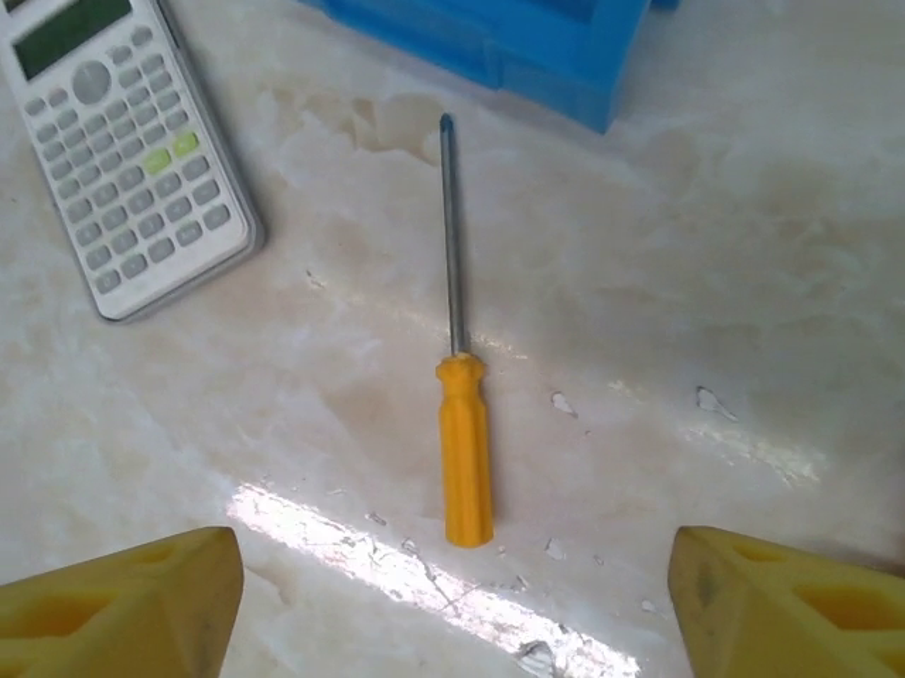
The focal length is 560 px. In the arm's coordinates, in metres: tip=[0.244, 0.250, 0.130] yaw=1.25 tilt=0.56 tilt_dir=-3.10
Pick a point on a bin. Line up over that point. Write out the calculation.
Bin: at (538, 43)
Going straight down, the gripper lands at: (522, 458)
Error right in the picture: about 0.011 m
Error up in the picture: about 0.126 m
Picture right, in the arm's axes = (cos(yaw), sin(yaw)) = (cos(1.25), sin(1.25)) = (0.315, 0.949)
Picture up, in the arm's axes = (-sin(yaw), cos(yaw)) = (-0.949, 0.315)
Move = error right * picture right + error up * picture up = 0.011 * (0.315, 0.949) + 0.126 * (-0.949, 0.315) = (-0.116, 0.050) m
Target = tip + move = (0.244, 0.250) + (-0.116, 0.050) = (0.128, 0.300) m
Length of the move = sqrt((-0.116)^2 + 0.050^2) = 0.126 m
Lined up already (within 0.02 m)? 0.126 >= 0.02, so no
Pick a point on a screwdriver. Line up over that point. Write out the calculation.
Screwdriver: at (463, 410)
Going straight down, the gripper lands at: (522, 458)
Error right in the picture: about -0.020 m
Error up in the picture: about 0.019 m
Picture right, in the arm's axes = (cos(yaw), sin(yaw)) = (cos(1.25), sin(1.25)) = (0.315, 0.949)
Picture up, in the arm's axes = (-sin(yaw), cos(yaw)) = (-0.949, 0.315)
Move = error right * picture right + error up * picture up = -0.020 * (0.315, 0.949) + 0.019 * (-0.949, 0.315) = (-0.024, -0.013) m
Target = tip + move = (0.244, 0.250) + (-0.024, -0.013) = (0.220, 0.237) m
Length of the move = sqrt((-0.024)^2 + (-0.013)^2) = 0.027 m
Lined up already (within 0.02 m)? 0.027 >= 0.02, so no
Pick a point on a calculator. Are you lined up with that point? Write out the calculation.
Calculator: at (129, 157)
Going straight down, the gripper lands at: (522, 458)
Error right in the picture: about -0.161 m
Error up in the picture: about 0.123 m
Picture right, in the arm's axes = (cos(yaw), sin(yaw)) = (cos(1.25), sin(1.25)) = (0.315, 0.949)
Picture up, in the arm's axes = (-sin(yaw), cos(yaw)) = (-0.949, 0.315)
Move = error right * picture right + error up * picture up = -0.161 * (0.315, 0.949) + 0.123 * (-0.949, 0.315) = (-0.167, -0.114) m
Target = tip + move = (0.244, 0.250) + (-0.167, -0.114) = (0.077, 0.136) m
Length of the move = sqrt((-0.167)^2 + (-0.114)^2) = 0.202 m
Lined up (within 0.02 m)? 0.202 >= 0.02, so no
